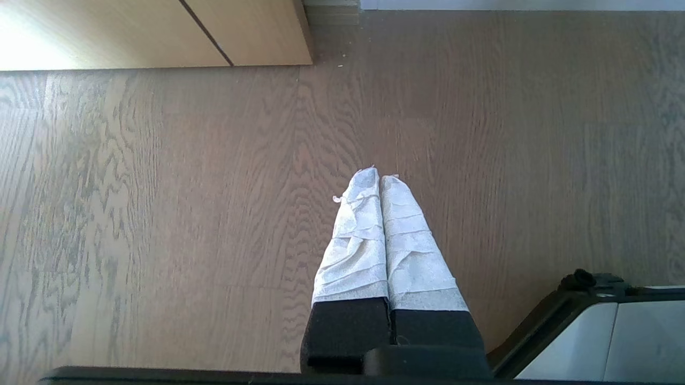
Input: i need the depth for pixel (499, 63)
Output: 26.0 in
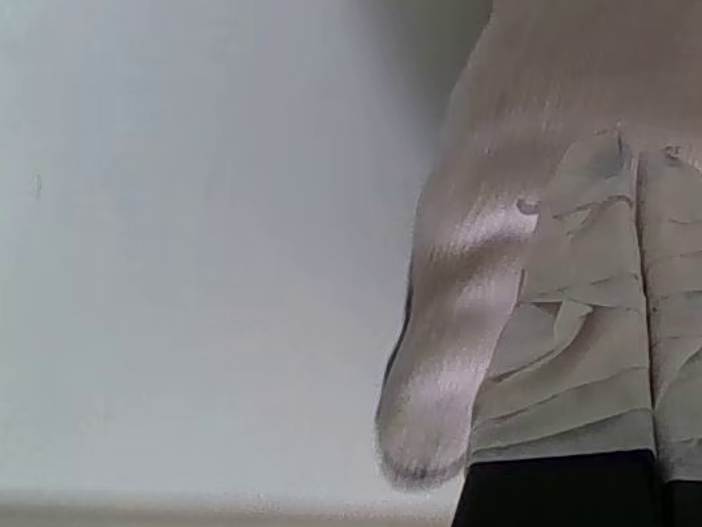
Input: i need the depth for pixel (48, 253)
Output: 10.6 in
